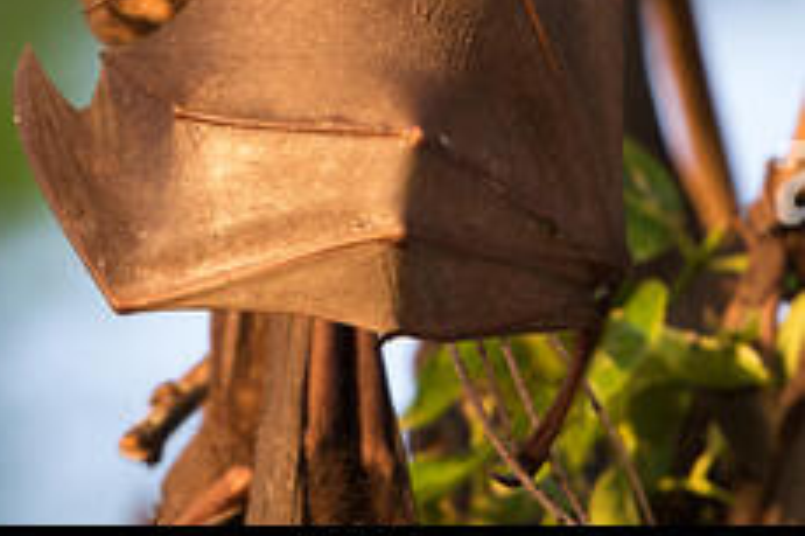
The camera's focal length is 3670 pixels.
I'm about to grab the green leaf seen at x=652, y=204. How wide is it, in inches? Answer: approx. 0.6 in
